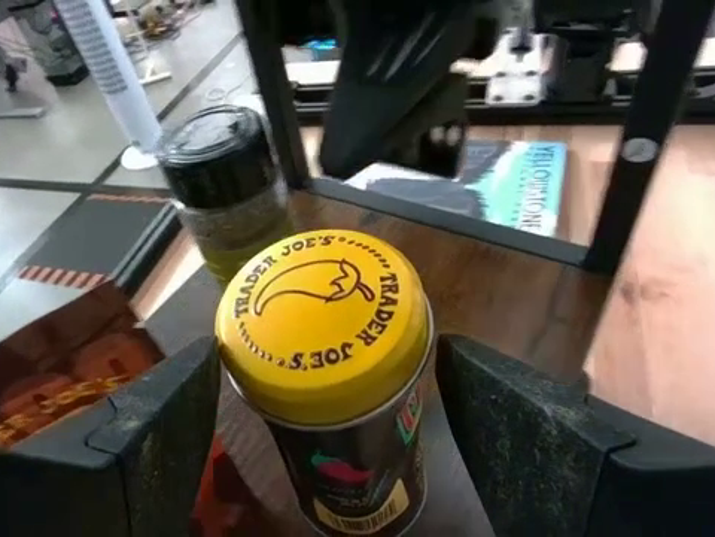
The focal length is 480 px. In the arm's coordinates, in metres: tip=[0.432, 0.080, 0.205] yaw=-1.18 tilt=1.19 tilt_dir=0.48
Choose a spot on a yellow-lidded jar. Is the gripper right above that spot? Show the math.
Yellow-lidded jar: pixel (326, 331)
Spot straight below the gripper: (332, 356)
Offset right in the image ≈ 0.001 m
Offset up in the image ≈ -0.004 m
Image right, in the arm's axes = (cos(yaw), sin(yaw)) = (cos(-1.18), sin(-1.18)) = (0.381, -0.925)
Image up, in the arm's axes = (-sin(yaw), cos(yaw)) = (0.925, 0.381)
Move = offset right × image right + offset up × image up = 0.001 × (0.381, -0.925) + (-0.004) × (0.925, 0.381) = (-0.003, -0.002) m
Goal = tip + move = (0.432, 0.080) + (-0.003, -0.002) = (0.429, 0.078) m
Length of the move = √((-0.003)² + (-0.002)²) = 0.004 m
Lined up (within 0.02 m)? 0.004 < 0.02, so yes
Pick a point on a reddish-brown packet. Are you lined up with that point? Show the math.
Reddish-brown packet: pixel (32, 379)
Spot straight below the gripper: (332, 356)
Offset right in the image ≈ -0.069 m
Offset up in the image ≈ -0.002 m
Image right, in the arm's axes = (cos(yaw), sin(yaw)) = (cos(-1.18), sin(-1.18)) = (0.381, -0.925)
Image up, in the arm's axes = (-sin(yaw), cos(yaw)) = (0.925, 0.381)
Move = offset right × image right + offset up × image up = -0.069 × (0.381, -0.925) + (-0.002) × (0.925, 0.381) = (-0.028, 0.063) m
Goal = tip + move = (0.432, 0.080) + (-0.028, 0.063) = (0.404, 0.143) m
Length of the move = √((-0.028)² + 0.063²) = 0.069 m
Lined up (within 0.02 m)? 0.069 ≥ 0.02, so no
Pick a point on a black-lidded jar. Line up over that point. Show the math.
Black-lidded jar: pixel (222, 169)
Spot straight below the gripper: (332, 356)
Offset right in the image ≈ -0.034 m
Offset up in the image ≈ 0.090 m
Image right, in the arm's axes = (cos(yaw), sin(yaw)) = (cos(-1.18), sin(-1.18)) = (0.381, -0.925)
Image up, in the arm's axes = (-sin(yaw), cos(yaw)) = (0.925, 0.381)
Move = offset right × image right + offset up × image up = -0.034 × (0.381, -0.925) + 0.090 × (0.925, 0.381) = (0.070, 0.066) m
Goal = tip + move = (0.432, 0.080) + (0.070, 0.066) = (0.502, 0.146) m
Length of the move = √(0.070² + 0.066²) = 0.096 m
Lined up before the move (within 0.02 m)? 0.096 ≥ 0.02, so no
